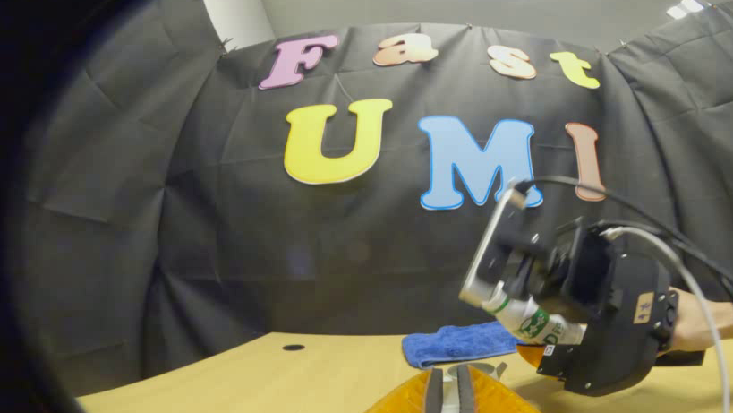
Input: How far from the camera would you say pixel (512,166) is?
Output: approximately 77.5cm
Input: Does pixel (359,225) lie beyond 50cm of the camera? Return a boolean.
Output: true
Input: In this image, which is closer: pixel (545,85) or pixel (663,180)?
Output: pixel (663,180)
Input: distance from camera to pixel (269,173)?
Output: approximately 86.5cm
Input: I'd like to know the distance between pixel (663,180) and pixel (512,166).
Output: approximately 58.5cm
